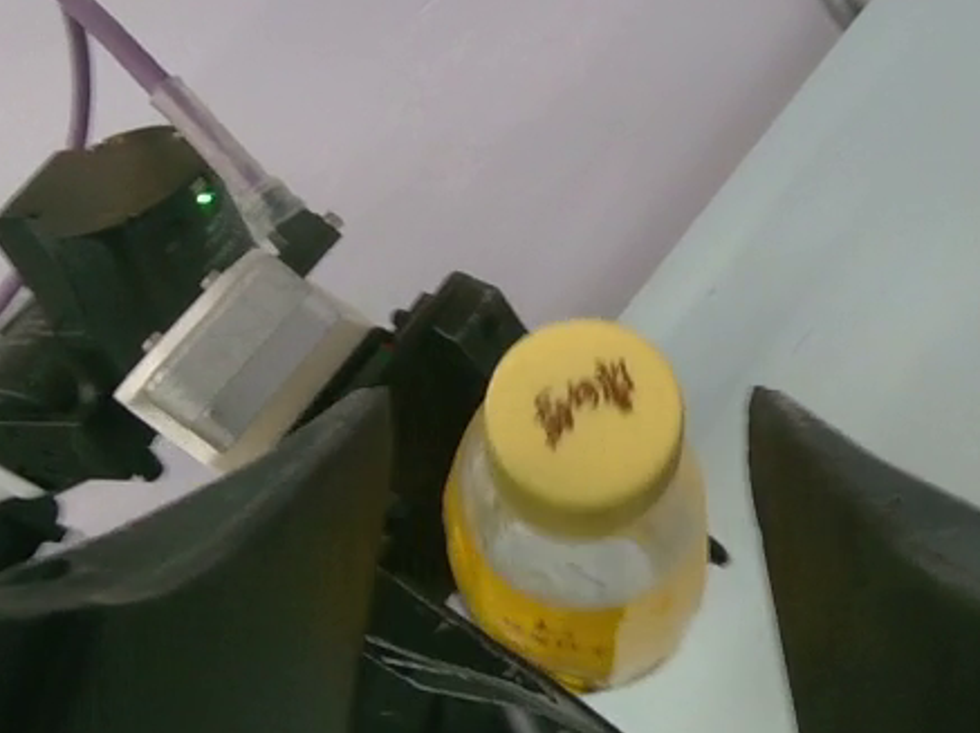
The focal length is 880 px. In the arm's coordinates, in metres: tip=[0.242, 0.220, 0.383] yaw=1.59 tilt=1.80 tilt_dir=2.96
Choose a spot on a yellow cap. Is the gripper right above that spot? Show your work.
Yellow cap: pixel (584, 415)
Spot straight below the gripper: (567, 406)
Gap right in the image ≈ 0.008 m
Gap up in the image ≈ -0.012 m
Image right, in the arm's axes = (cos(yaw), sin(yaw)) = (cos(1.59), sin(1.59)) = (-0.019, 1.000)
Image up, in the arm's axes = (-sin(yaw), cos(yaw)) = (-1.000, -0.019)
Move = gap right × image right + gap up × image up = 0.008 × (-0.019, 1.000) + (-0.012) × (-1.000, -0.019) = (0.012, 0.008) m
Goal = tip + move = (0.242, 0.220) + (0.012, 0.008) = (0.254, 0.228) m
Distance to move = √(0.012² + 0.008²) = 0.014 m
Lined up (within 0.02 m)? 0.014 < 0.02, so yes
